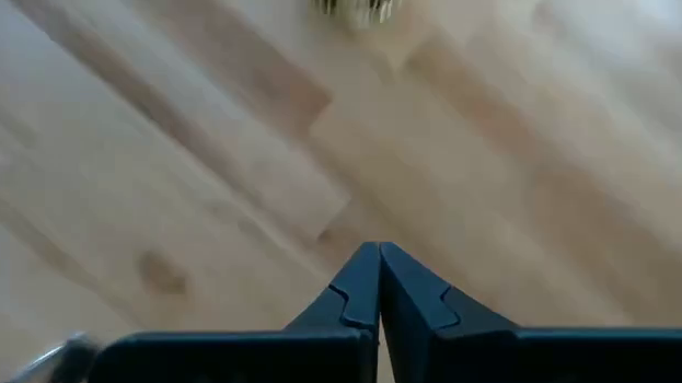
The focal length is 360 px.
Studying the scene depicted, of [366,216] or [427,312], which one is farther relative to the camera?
[366,216]

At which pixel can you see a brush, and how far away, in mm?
(42, 361), 197 mm

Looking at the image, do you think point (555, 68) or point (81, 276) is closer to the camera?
point (81, 276)

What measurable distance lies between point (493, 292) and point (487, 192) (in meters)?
0.065

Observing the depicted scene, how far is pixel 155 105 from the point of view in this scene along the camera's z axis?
22.0cm

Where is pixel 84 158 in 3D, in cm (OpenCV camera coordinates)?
(-15.2, -2.0, 21.3)

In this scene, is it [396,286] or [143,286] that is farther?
[143,286]

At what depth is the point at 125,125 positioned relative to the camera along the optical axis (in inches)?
8.54

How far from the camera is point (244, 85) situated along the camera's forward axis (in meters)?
0.225

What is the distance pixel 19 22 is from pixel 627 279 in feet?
1.376

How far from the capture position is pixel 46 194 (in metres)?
0.209

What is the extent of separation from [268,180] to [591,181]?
0.216 meters

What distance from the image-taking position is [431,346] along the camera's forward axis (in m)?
0.058

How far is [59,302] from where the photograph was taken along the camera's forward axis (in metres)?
0.203

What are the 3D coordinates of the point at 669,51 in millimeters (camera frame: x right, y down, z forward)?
(240, -102, 252)

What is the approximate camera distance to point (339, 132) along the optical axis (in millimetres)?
227

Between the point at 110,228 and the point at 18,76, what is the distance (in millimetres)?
107

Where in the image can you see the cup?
(356, 7)

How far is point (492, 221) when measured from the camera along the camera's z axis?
0.228 meters
